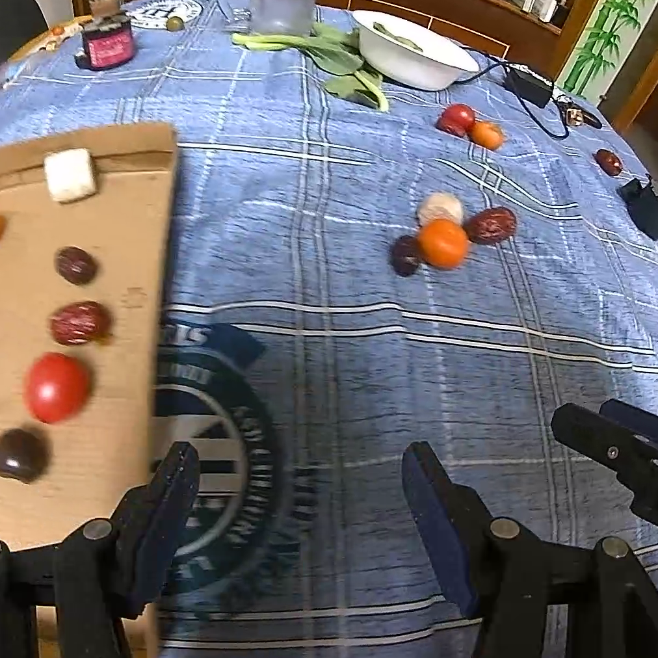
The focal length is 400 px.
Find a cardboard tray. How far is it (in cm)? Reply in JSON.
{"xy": [4, 320], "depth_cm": 18.3}
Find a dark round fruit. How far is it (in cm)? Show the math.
Position in the image: (406, 259)
Endpoints: (399, 237), (411, 275)
Apparent size = sqrt((411 - 399)**2 + (275 - 237)**2) = 40 px
True size ~ 2.5 cm
Depth = focal length * true size / apparent size = 400 * 2.5 / 40 = 25.0 cm
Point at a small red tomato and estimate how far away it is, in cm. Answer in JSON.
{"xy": [456, 121], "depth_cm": 32.7}
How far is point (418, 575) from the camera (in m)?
0.159
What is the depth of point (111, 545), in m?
0.067
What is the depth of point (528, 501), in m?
0.184
